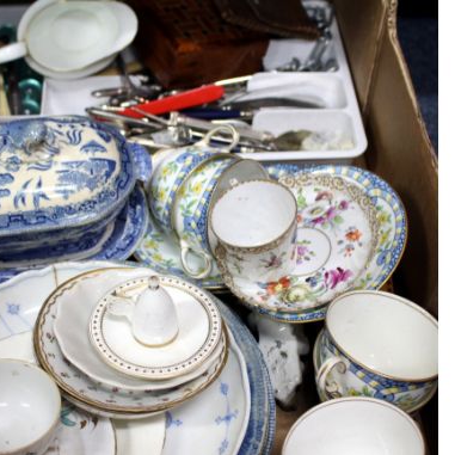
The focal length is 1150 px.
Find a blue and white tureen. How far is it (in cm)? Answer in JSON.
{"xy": [30, 185], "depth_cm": 90.6}
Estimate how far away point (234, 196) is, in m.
0.918
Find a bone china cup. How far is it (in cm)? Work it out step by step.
Position in the image: (377, 350)
Edge pixels: (321, 332), (437, 369)
Size in pixels = √((437 - 321)² + (369 - 332)²) = 122 px
Physical size ≈ 9.4 cm
Distance = focal length · physical size / size in pixels = 1150 · 9.4 / 122 = 88.6 cm
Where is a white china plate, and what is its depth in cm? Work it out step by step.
Position in the image: (98, 391)
Edge pixels: (34, 338), (179, 403)
Size in pixels = √((179 - 34)² + (403 - 338)²) = 159 px
Physical size ≈ 11.2 cm
Distance = focal length · physical size / size in pixels = 1150 · 11.2 / 159 = 81.0 cm
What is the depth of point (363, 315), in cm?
89.9
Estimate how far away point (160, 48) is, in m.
1.116
